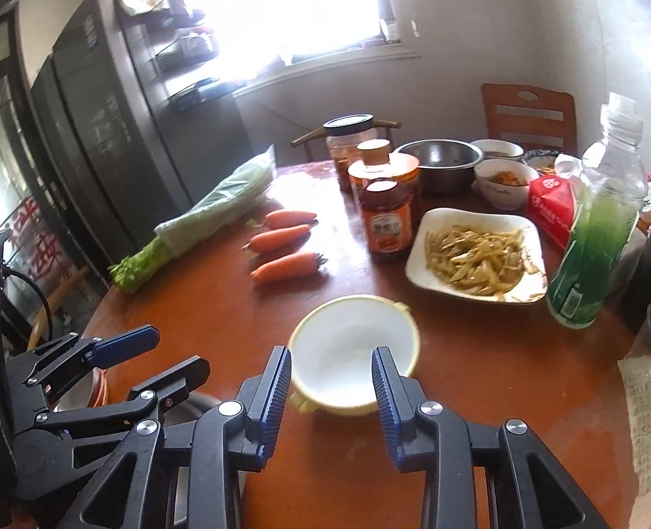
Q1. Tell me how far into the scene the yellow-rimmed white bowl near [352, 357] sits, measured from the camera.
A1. 270mm

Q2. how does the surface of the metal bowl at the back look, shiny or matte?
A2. shiny

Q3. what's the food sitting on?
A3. a reddish-brown table

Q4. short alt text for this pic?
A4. Robot grippers over a cluttered dining table

